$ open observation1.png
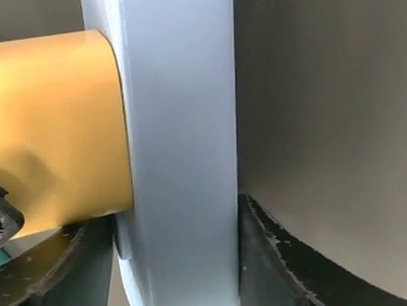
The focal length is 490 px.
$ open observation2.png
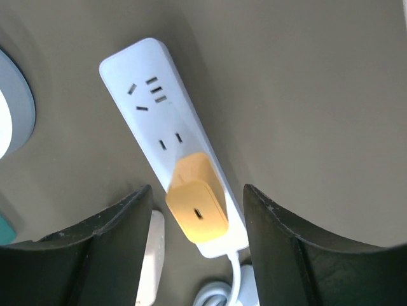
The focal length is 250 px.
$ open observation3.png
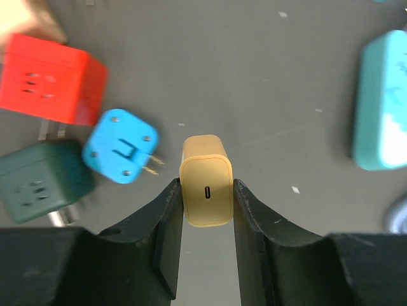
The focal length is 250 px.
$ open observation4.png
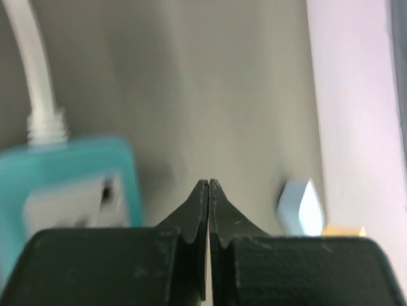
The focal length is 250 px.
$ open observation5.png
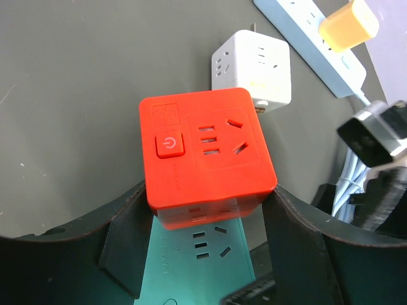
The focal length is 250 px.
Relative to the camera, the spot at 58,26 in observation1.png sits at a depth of 16.1 centimetres.
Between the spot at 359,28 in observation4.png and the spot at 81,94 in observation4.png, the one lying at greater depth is the spot at 359,28 in observation4.png.
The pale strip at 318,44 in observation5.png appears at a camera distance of 28.4 centimetres.
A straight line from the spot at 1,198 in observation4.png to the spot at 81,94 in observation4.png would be 6.2 centimetres long.
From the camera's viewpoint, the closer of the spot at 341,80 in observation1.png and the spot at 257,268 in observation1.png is the spot at 257,268 in observation1.png.
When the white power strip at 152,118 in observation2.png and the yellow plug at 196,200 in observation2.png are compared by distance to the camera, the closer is the yellow plug.
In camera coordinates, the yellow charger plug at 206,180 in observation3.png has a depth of 13.1 centimetres.
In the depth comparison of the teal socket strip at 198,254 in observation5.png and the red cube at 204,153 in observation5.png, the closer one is the red cube.
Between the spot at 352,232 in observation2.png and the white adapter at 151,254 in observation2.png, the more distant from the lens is the spot at 352,232 in observation2.png.
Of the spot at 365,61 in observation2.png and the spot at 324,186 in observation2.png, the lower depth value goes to the spot at 365,61 in observation2.png.
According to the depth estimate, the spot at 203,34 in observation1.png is 9.9 centimetres from the camera.
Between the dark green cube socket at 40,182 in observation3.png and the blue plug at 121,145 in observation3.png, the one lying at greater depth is the blue plug.
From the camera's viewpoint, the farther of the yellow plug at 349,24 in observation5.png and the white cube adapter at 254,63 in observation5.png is the yellow plug.
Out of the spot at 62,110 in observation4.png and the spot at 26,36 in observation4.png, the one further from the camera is the spot at 62,110 in observation4.png.
